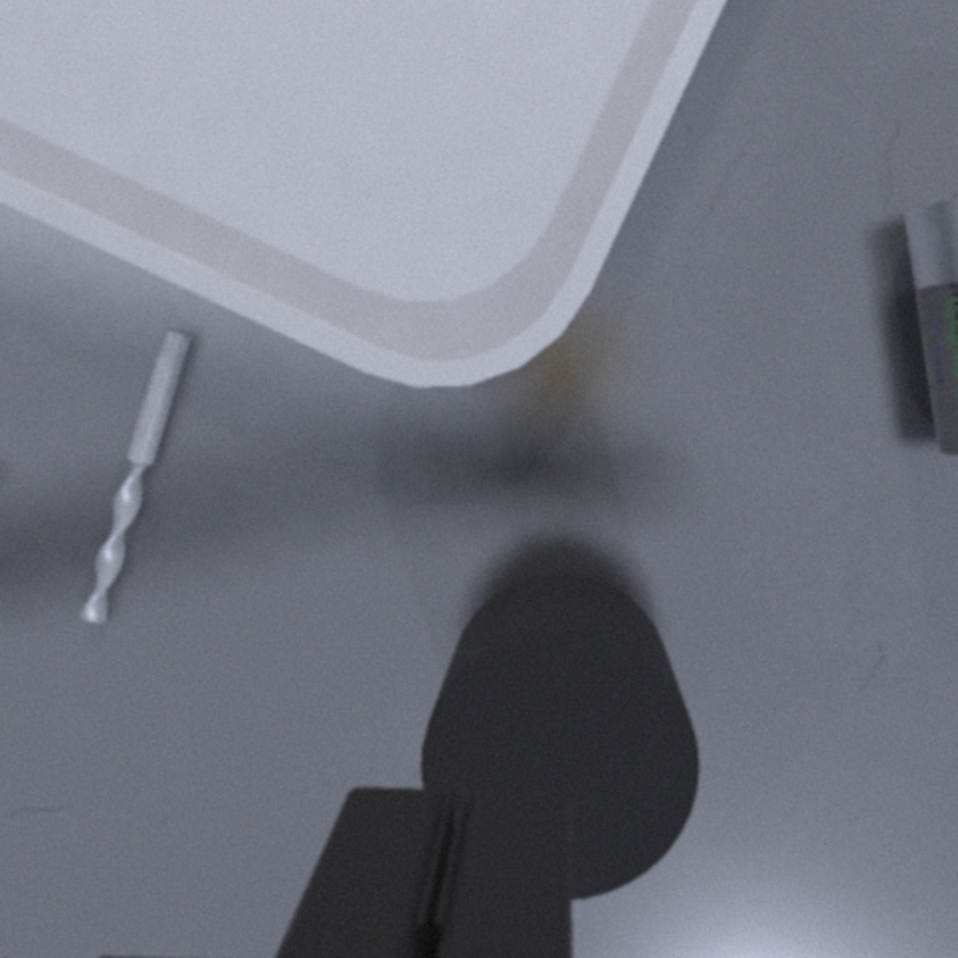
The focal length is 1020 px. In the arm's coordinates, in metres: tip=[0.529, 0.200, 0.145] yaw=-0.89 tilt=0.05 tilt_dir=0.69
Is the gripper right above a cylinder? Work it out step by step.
Cylinder: at (571, 721)
Going straight down, the gripper lands at: (518, 560)
Offset right in the image ≈ 0.014 m
Offset up in the image ≈ -0.022 m
Image right, in the arm's axes = (cos(yaw), sin(yaw)) = (cos(-0.89), sin(-0.89)) = (0.629, -0.777)
Image up, in the arm's axes = (-sin(yaw), cos(yaw)) = (0.777, 0.629)
Move = offset right * image right + offset up * image up = 0.014 * (0.629, -0.777) + (-0.022) * (0.777, 0.629) = (-0.008, -0.025) m
Goal = tip + move = (0.529, 0.200) + (-0.008, -0.025) = (0.521, 0.175) m
Distance to move = sqrt((-0.008)^2 + (-0.025)^2) = 0.026 m
Lined up (within 0.02 m)? 0.026 >= 0.02, so no
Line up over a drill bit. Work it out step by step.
Drill bit: at (139, 458)
Going straight down, the gripper lands at: (518, 560)
Offset right in the image ≈ -0.099 m
Offset up in the image ≈ 0.025 m
Image right, in the arm's axes = (cos(yaw), sin(yaw)) = (cos(-0.89), sin(-0.89)) = (0.629, -0.777)
Image up, in the arm's axes = (-sin(yaw), cos(yaw)) = (0.777, 0.629)
Move = offset right * image right + offset up * image up = -0.099 * (0.629, -0.777) + 0.025 * (0.777, 0.629) = (-0.043, 0.093) m
Goal = tip + move = (0.529, 0.200) + (-0.043, 0.093) = (0.486, 0.293) m
Distance to move = sqrt((-0.043)^2 + 0.093^2) = 0.102 m
Lined up already (within 0.02 m)? 0.102 >= 0.02, so no
